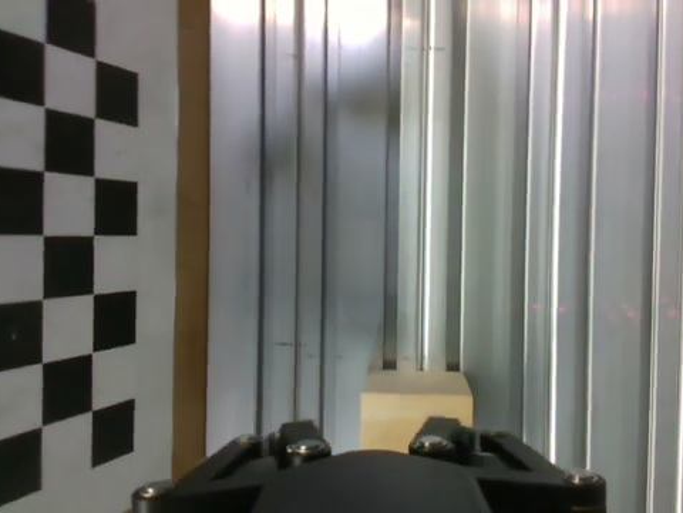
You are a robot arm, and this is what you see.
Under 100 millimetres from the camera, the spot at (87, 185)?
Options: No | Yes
No
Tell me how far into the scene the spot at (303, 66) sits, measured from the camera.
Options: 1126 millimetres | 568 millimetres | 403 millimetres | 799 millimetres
403 millimetres
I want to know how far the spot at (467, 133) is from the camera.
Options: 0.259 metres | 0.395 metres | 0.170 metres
0.395 metres
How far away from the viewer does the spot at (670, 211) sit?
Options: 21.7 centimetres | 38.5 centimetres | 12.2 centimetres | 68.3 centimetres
38.5 centimetres
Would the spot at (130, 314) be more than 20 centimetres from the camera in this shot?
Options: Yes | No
Yes
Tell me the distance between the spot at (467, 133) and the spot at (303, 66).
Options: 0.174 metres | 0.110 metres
0.110 metres
